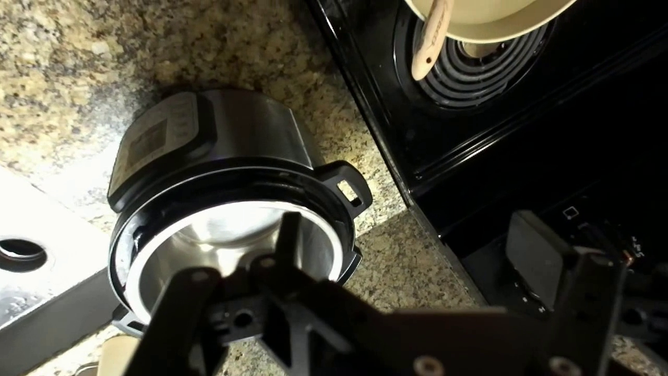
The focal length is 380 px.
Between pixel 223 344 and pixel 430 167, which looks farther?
pixel 430 167

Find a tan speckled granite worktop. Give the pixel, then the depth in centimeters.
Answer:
[68, 62], 39.6 centimeters

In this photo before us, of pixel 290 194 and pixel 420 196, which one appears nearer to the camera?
pixel 290 194

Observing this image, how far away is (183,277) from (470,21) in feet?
1.358

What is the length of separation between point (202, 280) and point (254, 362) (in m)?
0.599

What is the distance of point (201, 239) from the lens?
455mm

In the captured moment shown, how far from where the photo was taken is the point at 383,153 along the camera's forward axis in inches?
22.58

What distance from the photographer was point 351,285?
0.650m

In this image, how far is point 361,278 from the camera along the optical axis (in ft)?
2.140

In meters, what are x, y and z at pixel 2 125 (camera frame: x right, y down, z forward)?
(-0.360, -0.068, 0.413)

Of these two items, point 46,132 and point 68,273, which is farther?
point 68,273

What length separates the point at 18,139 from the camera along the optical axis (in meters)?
0.426

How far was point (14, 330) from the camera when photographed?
2.507ft

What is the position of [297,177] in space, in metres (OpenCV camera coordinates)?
(-0.034, -0.010, 0.338)

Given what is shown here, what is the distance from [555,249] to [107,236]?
22.37 inches

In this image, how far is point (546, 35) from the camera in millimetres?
496

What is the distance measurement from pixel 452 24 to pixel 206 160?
11.27 inches

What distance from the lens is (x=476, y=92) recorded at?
1.649 ft
